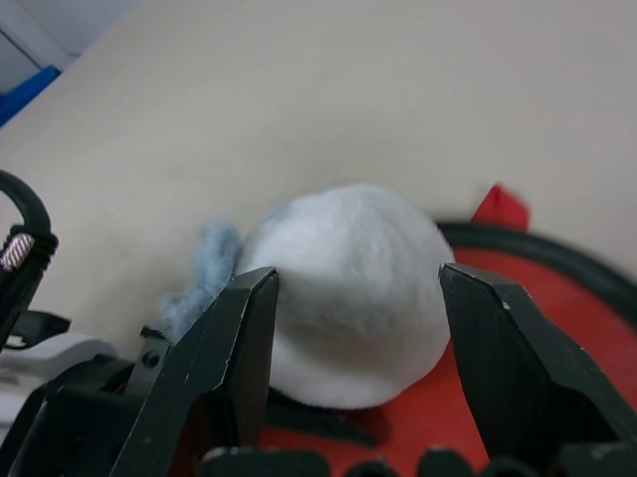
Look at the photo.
Seen from the camera, of the point at (517, 202) and the point at (213, 360) the further one is the point at (517, 202).
The depth of the point at (578, 310) is 140 mm.
The real-world distance between the point at (517, 202) and the point at (486, 247) is approximately 26 mm.
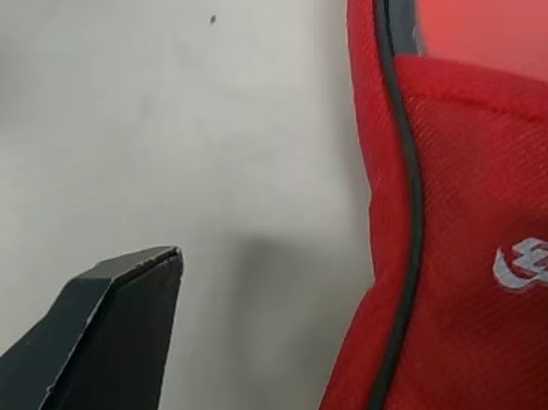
Seen from the camera, of the point at (422, 310) and the point at (290, 75) the further one is the point at (290, 75).
The depth of the point at (434, 134) is 111 mm.
The real-world distance between the point at (14, 89) and the point at (422, 310) is approximately 117 mm.
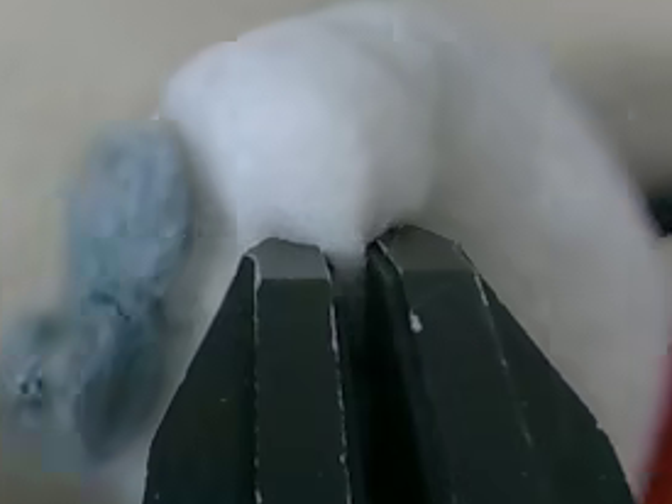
Seen from the camera, of the point at (582, 441) and the point at (477, 167) the further one is the point at (477, 167).
The depth of the point at (204, 231) is 102 mm.
The real-world distance between the point at (267, 400) and the point at (477, 167) is approximately 51 mm.
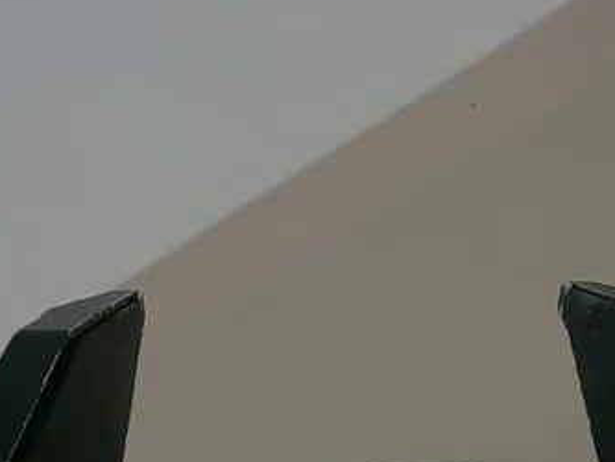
Seen from the camera, of the point at (342, 60) and the point at (48, 342) the further one is the point at (342, 60).
The depth of the point at (104, 366) is 81 mm.
The real-world distance between the point at (316, 50) and the point at (104, 366) is approximately 563 mm.
